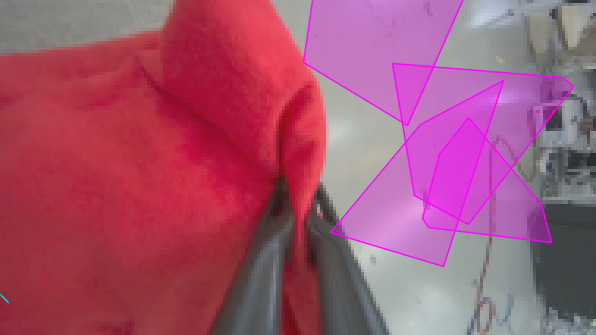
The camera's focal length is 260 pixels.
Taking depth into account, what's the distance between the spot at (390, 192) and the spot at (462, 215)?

It's about 16.6 cm.

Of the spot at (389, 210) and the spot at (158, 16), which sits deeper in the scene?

I'd go with the spot at (389, 210).

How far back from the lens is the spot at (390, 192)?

Estimated at 41.5 cm.

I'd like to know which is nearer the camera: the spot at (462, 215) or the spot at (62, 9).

The spot at (62, 9), I think.

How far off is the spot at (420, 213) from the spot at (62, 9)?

Straight line: 47.0 cm.

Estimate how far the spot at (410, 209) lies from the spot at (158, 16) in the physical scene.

About 41.1 cm apart.

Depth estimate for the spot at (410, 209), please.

42.5 cm from the camera.

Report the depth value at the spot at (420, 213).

That's 43.4 cm.

